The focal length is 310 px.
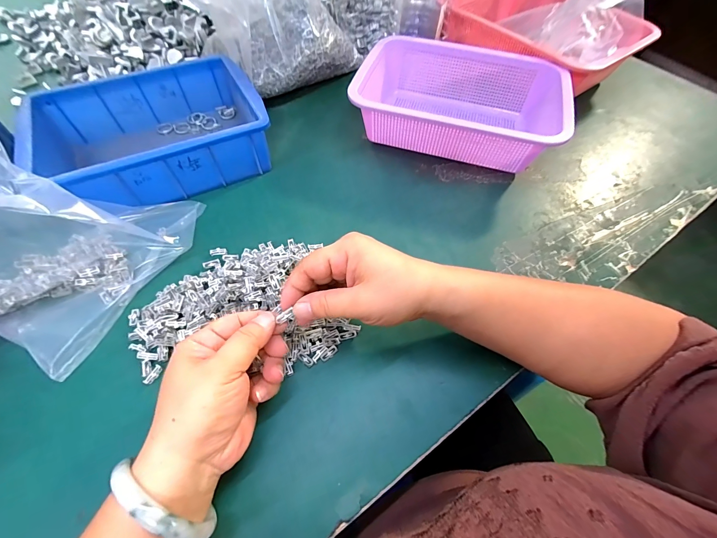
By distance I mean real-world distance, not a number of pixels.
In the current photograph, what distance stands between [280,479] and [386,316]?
5.73 inches

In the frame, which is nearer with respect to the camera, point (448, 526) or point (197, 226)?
point (448, 526)

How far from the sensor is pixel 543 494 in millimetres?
199

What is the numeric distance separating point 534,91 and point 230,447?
0.548 meters

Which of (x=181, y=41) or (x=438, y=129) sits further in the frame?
(x=181, y=41)

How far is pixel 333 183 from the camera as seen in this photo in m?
0.397

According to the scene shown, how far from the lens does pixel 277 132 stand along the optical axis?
454mm

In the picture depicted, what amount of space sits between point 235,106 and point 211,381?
42.4 centimetres

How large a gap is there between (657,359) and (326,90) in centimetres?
52.3

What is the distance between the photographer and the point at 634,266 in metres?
0.344

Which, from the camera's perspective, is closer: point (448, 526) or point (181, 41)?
point (448, 526)

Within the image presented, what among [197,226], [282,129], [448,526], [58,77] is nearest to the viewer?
[448,526]

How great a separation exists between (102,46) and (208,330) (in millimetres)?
559

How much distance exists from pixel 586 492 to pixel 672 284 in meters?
1.460

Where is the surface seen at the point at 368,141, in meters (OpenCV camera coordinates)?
(0.014, -0.178, 0.438)

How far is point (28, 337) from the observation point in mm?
271

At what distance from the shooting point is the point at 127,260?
324 mm

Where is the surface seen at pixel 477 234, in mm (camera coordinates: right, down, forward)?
(137, -40, 362)

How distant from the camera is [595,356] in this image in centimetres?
23.1

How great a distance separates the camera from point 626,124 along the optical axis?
47.6cm

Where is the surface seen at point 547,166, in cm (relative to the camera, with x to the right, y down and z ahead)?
(25.4, -13.7, 42.0)

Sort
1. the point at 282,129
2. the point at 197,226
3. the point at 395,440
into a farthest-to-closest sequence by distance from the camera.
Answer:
the point at 282,129 > the point at 197,226 > the point at 395,440

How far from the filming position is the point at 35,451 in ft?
0.785
